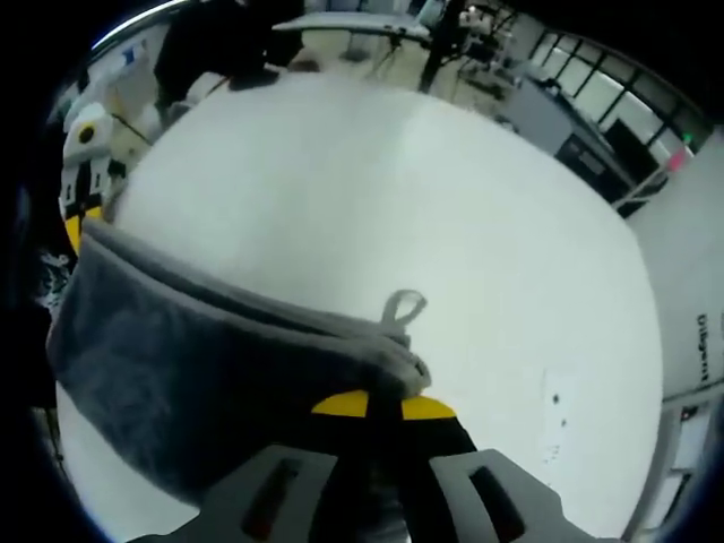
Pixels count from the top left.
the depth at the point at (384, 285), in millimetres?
Approximately 180 millimetres.

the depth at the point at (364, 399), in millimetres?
Approximately 99 millimetres.

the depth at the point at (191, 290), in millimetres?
Approximately 139 millimetres.

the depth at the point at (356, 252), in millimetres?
Approximately 186 millimetres.

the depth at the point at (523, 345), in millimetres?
Approximately 183 millimetres.

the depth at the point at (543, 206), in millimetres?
Approximately 275 millimetres.

